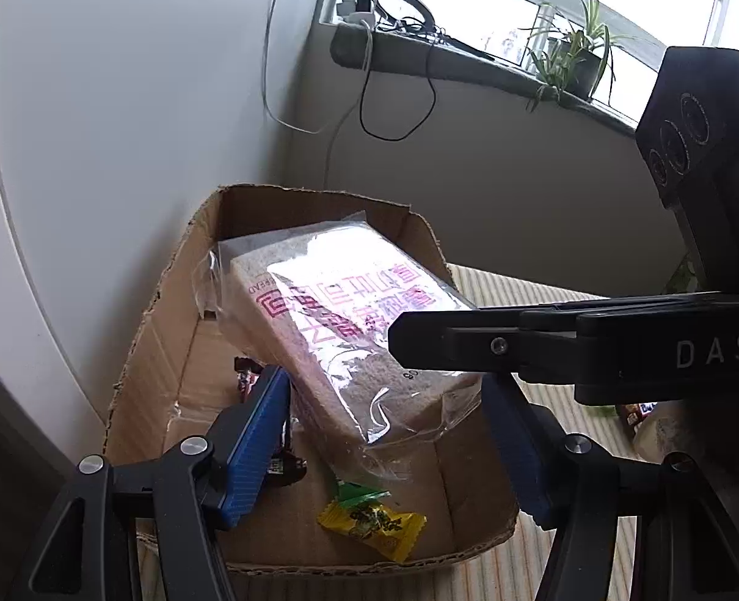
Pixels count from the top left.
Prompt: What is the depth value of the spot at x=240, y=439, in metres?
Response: 0.083

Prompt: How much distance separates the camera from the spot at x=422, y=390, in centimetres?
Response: 12.0

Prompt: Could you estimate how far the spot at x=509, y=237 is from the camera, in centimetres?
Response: 77.1

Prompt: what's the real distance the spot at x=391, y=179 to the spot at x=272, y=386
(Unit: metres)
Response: 0.646

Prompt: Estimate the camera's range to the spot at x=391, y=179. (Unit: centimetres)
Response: 69.5

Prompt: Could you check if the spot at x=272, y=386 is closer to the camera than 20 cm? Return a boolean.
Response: true

